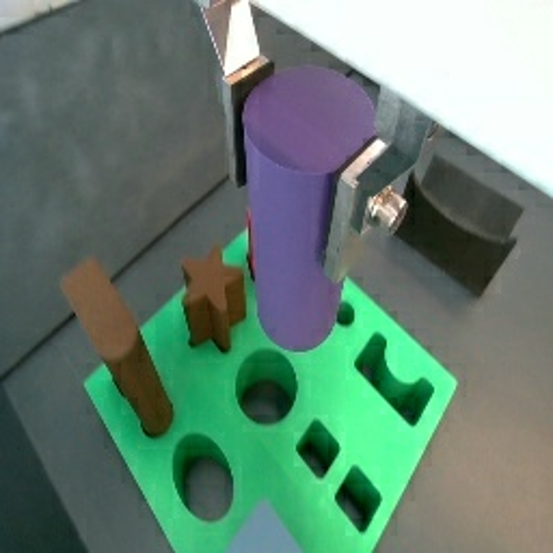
distance from camera to point x=186, y=392 (inches) = 11.2
depth of point x=273, y=292 (inches) = 6.5
point x=320, y=243 camera range (inches) = 5.5
range to point x=143, y=480 (inches) = 10.0
sensor-to-point x=178, y=333 distance (inches) = 12.2
depth reading for point x=163, y=327 (inches) = 12.3
point x=251, y=363 z-depth (inches) = 12.4
